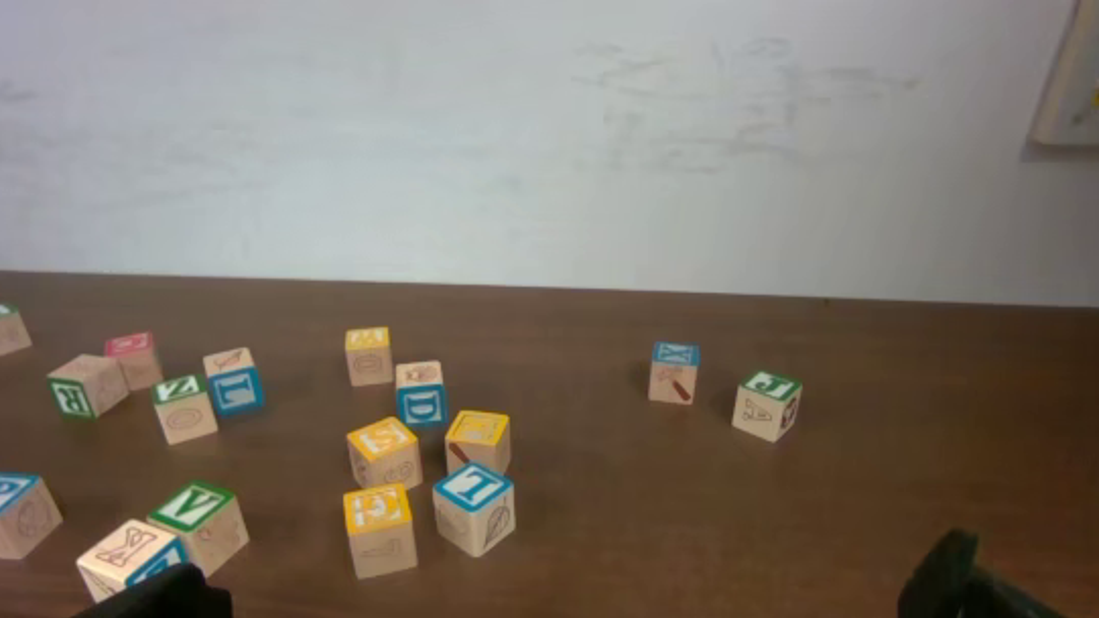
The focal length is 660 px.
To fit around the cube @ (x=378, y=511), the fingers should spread 29 mm.
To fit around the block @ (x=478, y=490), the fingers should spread 40 mm.
